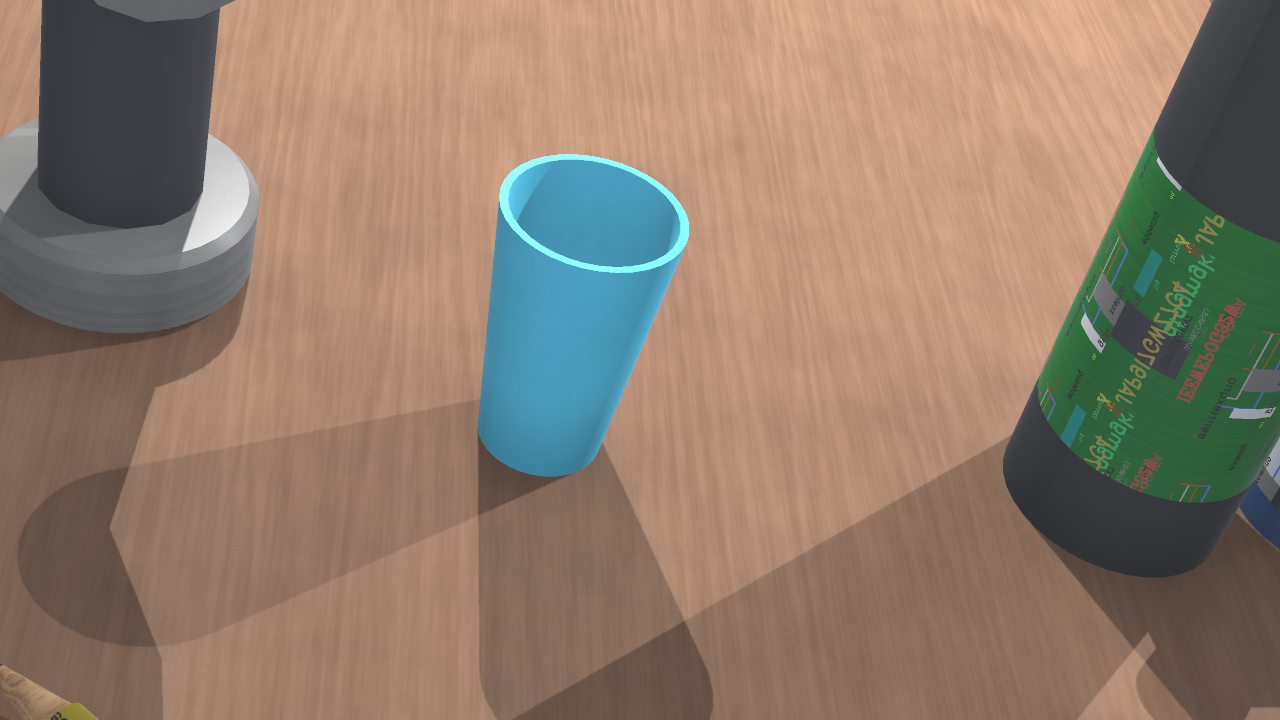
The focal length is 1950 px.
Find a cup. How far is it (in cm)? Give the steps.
Location: (571, 307)
Opposite edges: (569, 473), (599, 158)
Span in pixels = √((599 - 569)² + (473 - 158)²) = 316 px
True span ≈ 11.3 cm
Distance from the camera = focal length × true span / span in pixels = 1950 × 11.3 / 316 = 69.7 cm
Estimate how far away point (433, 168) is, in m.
0.831
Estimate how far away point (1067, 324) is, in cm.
71.9
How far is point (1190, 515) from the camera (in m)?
0.712
